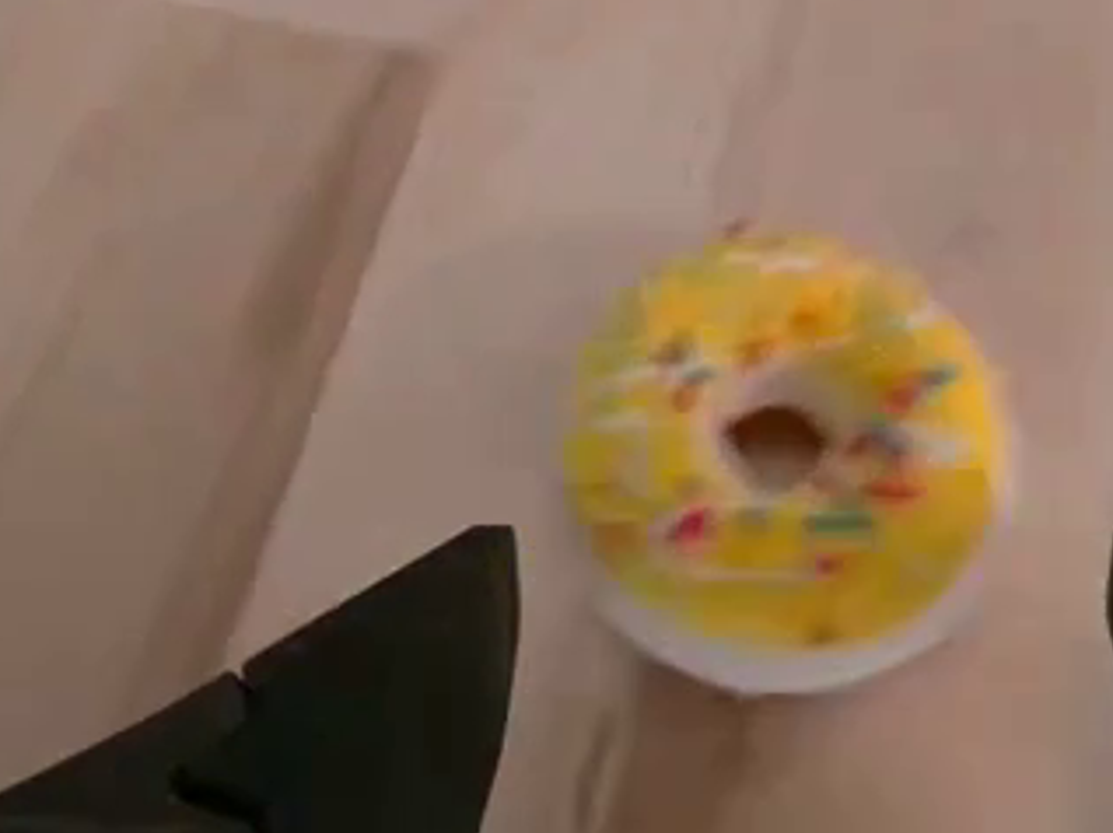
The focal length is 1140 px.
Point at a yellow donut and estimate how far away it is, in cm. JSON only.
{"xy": [768, 323], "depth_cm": 12.4}
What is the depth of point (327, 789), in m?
0.066
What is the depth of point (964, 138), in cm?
15.7
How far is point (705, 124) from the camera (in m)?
0.157
